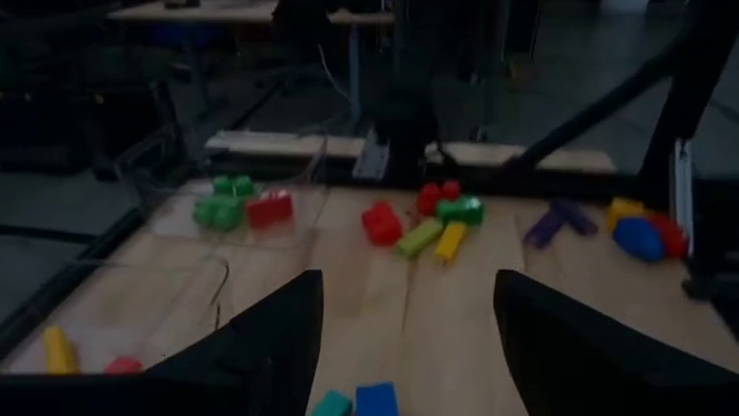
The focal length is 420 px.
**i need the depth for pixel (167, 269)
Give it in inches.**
20.6 inches

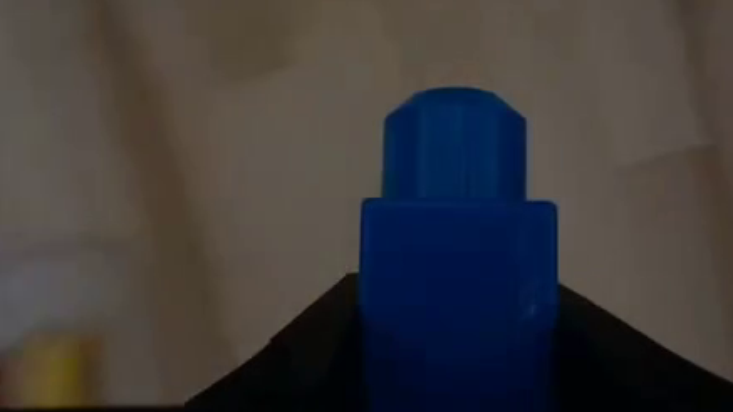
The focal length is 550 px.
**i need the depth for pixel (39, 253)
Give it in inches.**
10.8 inches

